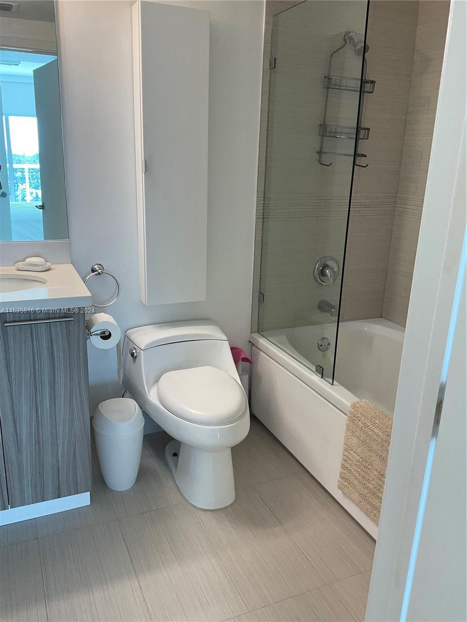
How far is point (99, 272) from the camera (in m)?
2.37
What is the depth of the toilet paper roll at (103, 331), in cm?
201.8
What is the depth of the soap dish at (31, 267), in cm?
220.7
